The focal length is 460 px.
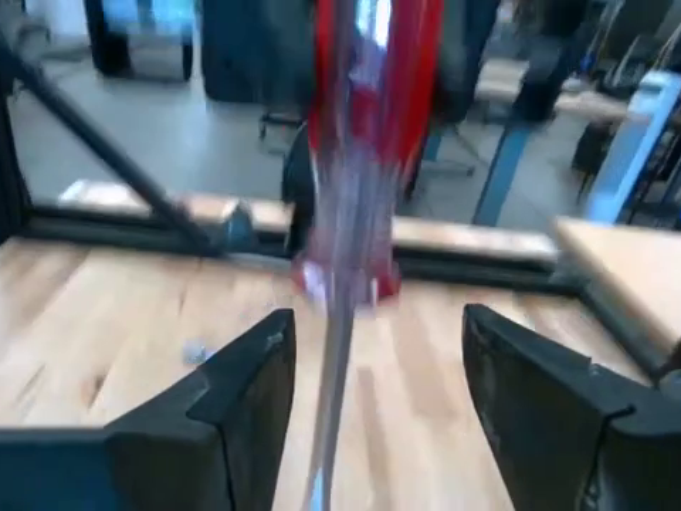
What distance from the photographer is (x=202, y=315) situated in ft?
1.554

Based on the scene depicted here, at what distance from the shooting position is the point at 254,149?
3043 mm

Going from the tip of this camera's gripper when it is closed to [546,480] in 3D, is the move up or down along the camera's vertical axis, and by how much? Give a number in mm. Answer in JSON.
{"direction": "down", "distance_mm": 18}

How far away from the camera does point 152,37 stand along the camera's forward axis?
166mm

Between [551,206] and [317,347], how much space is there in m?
2.856

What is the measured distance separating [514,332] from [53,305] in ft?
1.573

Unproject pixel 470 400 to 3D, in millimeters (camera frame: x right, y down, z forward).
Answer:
(120, 135, 432)

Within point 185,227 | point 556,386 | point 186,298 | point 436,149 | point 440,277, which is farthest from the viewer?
point 436,149

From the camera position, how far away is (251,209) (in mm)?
689

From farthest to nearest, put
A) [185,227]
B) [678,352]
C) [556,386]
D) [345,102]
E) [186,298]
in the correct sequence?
[185,227]
[186,298]
[678,352]
[345,102]
[556,386]

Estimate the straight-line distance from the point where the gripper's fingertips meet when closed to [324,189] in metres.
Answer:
0.037

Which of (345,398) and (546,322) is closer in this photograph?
(345,398)

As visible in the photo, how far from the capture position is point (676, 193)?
307.3 cm

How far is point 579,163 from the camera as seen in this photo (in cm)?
357.2

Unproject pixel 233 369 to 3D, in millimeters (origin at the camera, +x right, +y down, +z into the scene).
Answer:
(-17, 18, 73)

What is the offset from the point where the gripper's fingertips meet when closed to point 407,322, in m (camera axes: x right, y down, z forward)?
(0.068, 0.058, 0.413)

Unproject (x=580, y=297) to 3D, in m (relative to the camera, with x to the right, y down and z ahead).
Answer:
(0.321, 0.056, 0.622)

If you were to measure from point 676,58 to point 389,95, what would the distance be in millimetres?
4159

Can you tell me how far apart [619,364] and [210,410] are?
0.571 m

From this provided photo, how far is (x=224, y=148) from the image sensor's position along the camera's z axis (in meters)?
2.976

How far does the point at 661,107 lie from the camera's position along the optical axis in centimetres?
206.7

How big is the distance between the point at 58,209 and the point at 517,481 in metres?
0.633

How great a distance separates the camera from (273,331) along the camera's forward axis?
0.300 feet

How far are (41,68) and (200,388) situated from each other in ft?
1.727

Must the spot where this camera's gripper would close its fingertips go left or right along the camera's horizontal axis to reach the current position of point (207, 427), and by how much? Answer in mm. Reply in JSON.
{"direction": "left", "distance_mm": 24}

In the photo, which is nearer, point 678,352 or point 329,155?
point 329,155

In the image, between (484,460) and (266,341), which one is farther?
(484,460)
